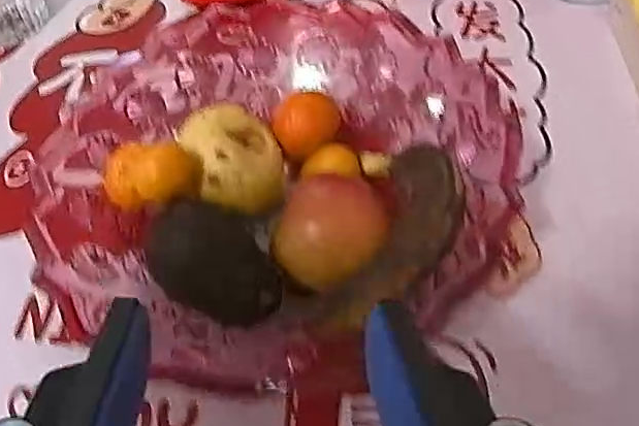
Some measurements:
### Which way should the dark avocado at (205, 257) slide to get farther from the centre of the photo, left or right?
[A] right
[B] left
B

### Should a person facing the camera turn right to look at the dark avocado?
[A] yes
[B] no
A

